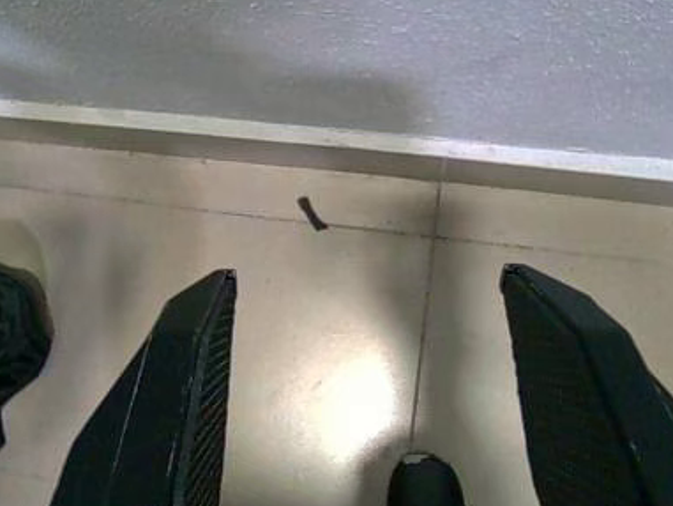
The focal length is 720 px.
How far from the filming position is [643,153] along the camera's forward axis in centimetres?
58.3

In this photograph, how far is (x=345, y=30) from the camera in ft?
1.341

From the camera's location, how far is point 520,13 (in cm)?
36.5

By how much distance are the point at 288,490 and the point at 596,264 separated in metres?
0.365

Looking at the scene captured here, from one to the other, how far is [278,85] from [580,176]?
0.285m

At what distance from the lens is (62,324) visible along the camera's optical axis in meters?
0.742

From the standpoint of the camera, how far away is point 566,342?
0.298 feet

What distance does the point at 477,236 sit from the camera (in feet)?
2.341

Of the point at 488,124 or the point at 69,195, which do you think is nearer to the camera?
the point at 488,124

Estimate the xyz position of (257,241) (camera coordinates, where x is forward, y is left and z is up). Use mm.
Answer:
(731, 82, 13)

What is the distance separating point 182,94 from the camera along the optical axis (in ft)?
1.863

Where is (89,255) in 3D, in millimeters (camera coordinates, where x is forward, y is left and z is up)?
(746, 262, -2)

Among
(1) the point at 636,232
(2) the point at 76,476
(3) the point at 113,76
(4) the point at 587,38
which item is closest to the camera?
(2) the point at 76,476

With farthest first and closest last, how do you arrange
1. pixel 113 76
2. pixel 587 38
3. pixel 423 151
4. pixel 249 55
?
pixel 423 151
pixel 113 76
pixel 249 55
pixel 587 38

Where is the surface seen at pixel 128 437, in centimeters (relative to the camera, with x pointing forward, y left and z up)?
(7.5, 2.2, -1.9)

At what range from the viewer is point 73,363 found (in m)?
0.736

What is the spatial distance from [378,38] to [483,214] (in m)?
0.333

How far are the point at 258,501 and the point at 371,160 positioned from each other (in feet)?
1.129

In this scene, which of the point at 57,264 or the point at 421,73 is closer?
the point at 421,73

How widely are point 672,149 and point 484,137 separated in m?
0.141

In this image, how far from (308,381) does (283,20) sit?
403 millimetres

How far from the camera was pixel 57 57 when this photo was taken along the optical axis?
20.07 inches

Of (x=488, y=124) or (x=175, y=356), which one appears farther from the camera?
(x=488, y=124)
